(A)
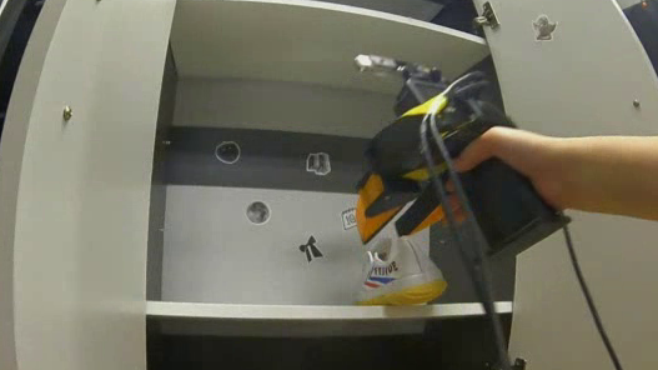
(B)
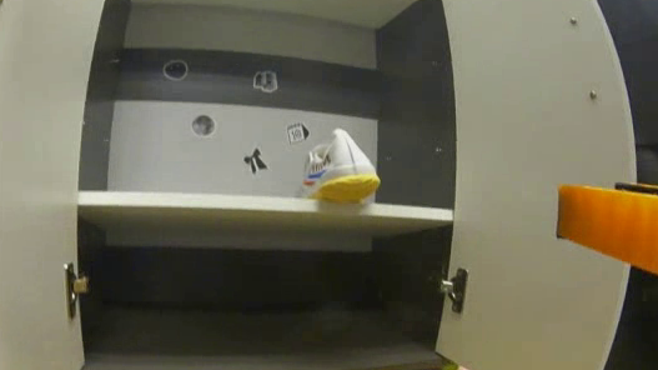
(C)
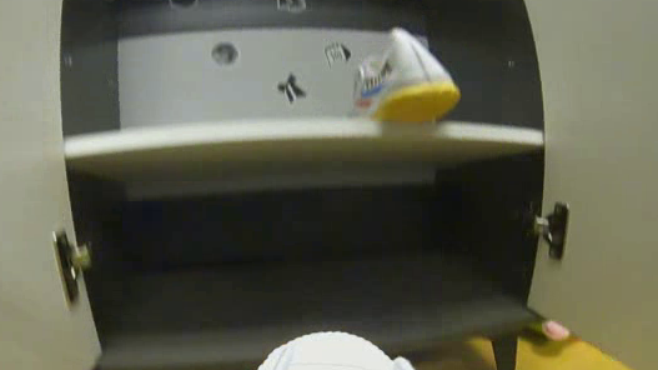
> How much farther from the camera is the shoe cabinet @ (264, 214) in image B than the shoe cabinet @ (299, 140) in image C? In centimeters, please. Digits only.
11.7
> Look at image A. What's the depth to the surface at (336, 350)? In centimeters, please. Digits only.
56.9
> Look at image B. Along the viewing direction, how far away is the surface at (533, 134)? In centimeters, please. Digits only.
36.5
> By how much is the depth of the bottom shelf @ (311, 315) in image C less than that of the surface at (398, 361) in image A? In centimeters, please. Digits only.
25.2
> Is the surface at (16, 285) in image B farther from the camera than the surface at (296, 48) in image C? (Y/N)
N
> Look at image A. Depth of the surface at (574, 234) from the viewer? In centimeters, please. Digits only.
36.7
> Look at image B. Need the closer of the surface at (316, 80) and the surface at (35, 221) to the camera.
surface at (35, 221)
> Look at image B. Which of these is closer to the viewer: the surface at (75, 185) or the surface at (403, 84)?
surface at (75, 185)
